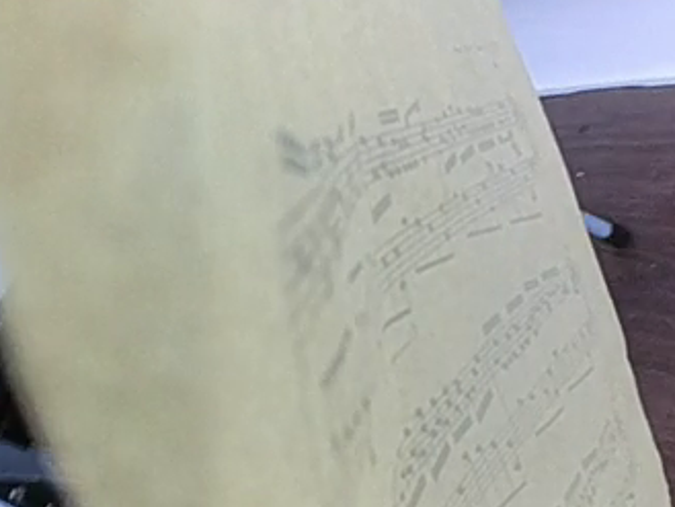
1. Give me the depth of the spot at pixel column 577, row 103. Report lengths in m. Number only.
0.699
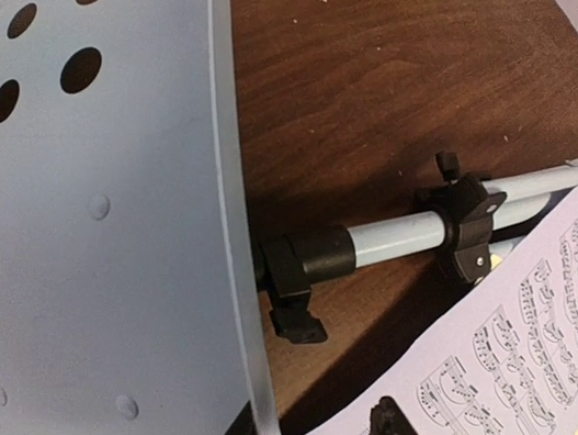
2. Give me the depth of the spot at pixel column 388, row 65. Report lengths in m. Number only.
0.232
